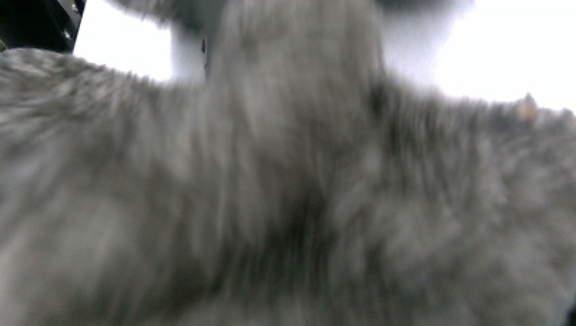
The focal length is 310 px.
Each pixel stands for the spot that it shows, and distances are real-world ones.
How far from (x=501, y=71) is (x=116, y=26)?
0.600 ft

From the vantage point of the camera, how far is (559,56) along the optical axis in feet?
0.447

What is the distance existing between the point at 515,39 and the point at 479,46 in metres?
0.018

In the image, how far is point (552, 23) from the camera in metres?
0.142

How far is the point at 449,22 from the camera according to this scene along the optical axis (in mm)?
146

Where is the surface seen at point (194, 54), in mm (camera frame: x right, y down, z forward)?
(-44, -51, 143)

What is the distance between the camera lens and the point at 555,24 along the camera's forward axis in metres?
0.142

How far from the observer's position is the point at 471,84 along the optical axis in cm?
12.5

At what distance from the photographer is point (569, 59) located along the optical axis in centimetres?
13.6

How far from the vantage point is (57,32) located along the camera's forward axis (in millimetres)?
372

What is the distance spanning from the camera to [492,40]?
0.138 meters

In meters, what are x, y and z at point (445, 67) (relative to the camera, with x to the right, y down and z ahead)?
(0.065, -0.040, 0.129)

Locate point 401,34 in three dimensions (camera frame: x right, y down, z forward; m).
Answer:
(0.051, -0.058, 0.140)

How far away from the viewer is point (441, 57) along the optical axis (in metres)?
0.132
